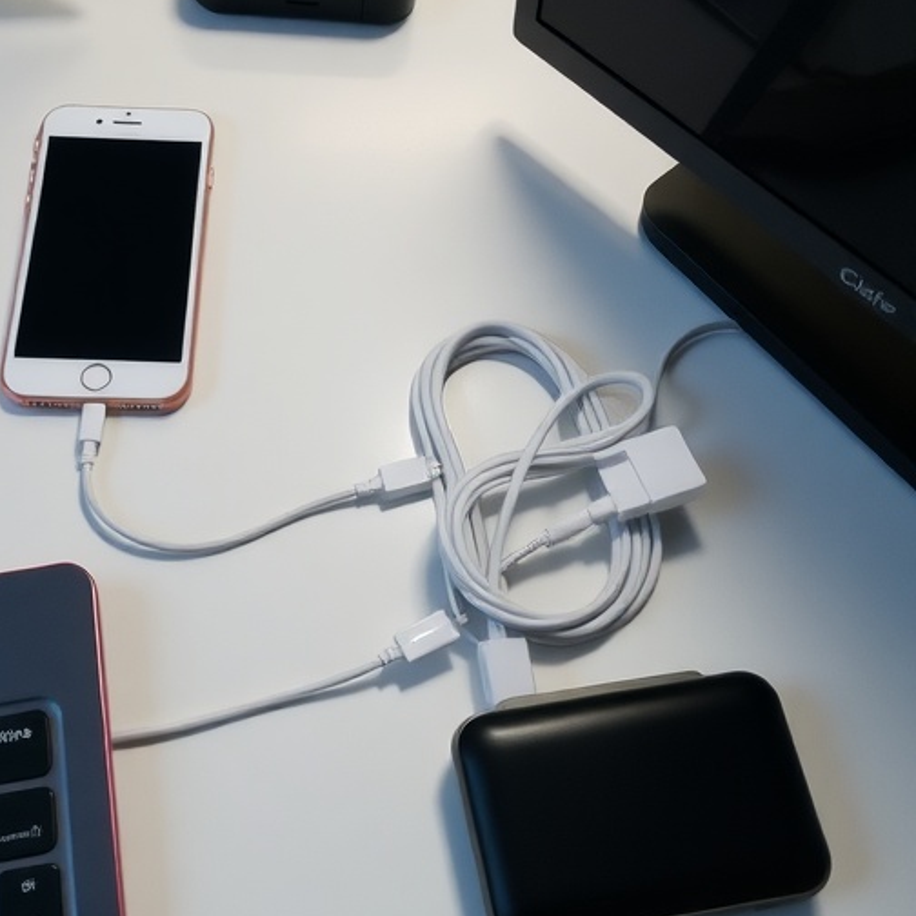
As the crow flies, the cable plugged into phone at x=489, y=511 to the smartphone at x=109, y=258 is sixteen centimetres.
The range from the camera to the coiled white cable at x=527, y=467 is sixty-two centimetres.
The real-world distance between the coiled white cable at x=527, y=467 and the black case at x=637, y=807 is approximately twelve centimetres.
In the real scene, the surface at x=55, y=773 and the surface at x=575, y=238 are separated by twenty-eight centimetres, point to point.
